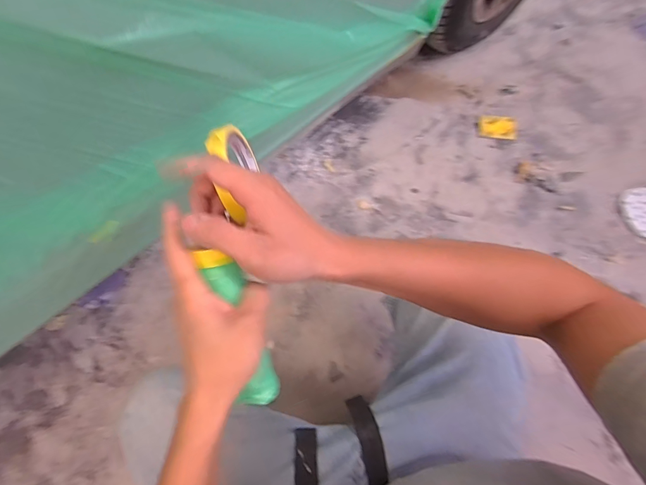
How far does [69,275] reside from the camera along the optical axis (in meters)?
0.527

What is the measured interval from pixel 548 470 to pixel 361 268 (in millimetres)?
254

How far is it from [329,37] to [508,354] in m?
0.563

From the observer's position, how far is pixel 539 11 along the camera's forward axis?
1329 millimetres

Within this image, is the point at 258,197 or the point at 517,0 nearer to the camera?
the point at 258,197

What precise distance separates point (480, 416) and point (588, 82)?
1.193 meters

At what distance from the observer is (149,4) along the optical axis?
332 mm

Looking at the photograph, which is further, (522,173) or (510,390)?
(522,173)

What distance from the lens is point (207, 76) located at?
45.6 centimetres

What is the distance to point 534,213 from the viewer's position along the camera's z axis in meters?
1.053

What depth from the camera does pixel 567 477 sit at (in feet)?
1.093

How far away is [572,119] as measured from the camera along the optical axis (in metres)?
1.190

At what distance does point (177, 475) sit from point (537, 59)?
60.65 inches

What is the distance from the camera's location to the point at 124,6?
0.315 meters

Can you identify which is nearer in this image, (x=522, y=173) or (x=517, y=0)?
(x=522, y=173)

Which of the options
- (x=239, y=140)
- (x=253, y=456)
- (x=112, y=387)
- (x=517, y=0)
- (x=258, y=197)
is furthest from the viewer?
(x=517, y=0)

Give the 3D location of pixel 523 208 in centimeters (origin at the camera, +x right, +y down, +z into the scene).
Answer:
(53.5, -9.1, 105.1)

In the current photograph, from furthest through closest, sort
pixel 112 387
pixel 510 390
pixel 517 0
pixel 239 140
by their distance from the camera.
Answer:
pixel 517 0 > pixel 112 387 > pixel 510 390 > pixel 239 140

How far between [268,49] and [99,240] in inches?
14.61

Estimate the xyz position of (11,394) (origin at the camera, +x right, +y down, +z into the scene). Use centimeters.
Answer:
(-71.8, 34.9, 78.3)

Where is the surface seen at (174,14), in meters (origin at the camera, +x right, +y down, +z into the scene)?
(-0.149, -0.229, 0.357)

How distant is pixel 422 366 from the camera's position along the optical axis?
1.868ft

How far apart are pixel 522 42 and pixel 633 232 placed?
0.707 metres
